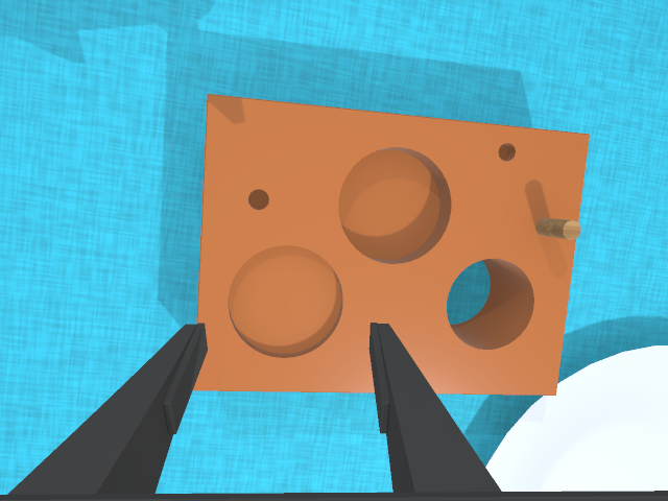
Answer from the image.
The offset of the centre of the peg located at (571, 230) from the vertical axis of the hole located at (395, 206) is 7cm.
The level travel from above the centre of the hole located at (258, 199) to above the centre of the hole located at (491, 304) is 11cm.
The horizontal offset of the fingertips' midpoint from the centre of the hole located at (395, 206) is 6cm.
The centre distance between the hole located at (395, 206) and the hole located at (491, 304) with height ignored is 6cm.
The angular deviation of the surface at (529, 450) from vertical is 76°.
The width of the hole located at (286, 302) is 5cm.
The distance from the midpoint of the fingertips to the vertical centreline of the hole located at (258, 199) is 3cm.
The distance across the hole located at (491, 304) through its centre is 4cm.
